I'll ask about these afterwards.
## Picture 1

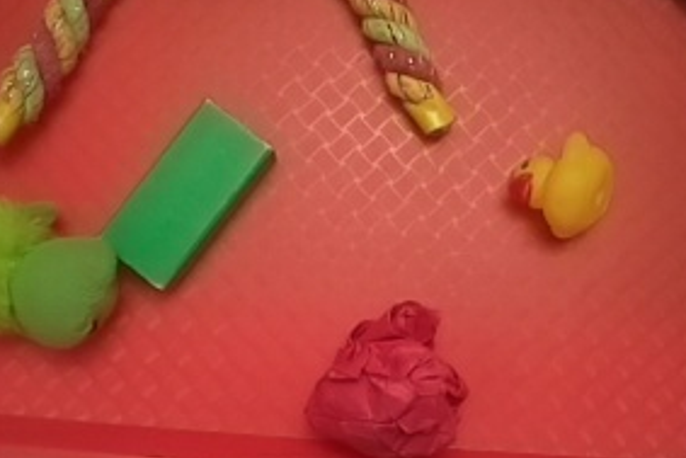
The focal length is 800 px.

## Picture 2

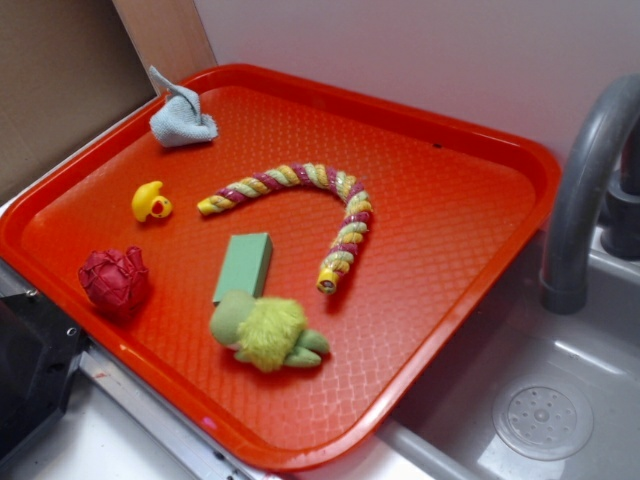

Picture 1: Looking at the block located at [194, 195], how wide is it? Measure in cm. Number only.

3.1

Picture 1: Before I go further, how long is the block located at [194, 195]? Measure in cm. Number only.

6.1

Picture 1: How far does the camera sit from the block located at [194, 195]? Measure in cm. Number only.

27.2

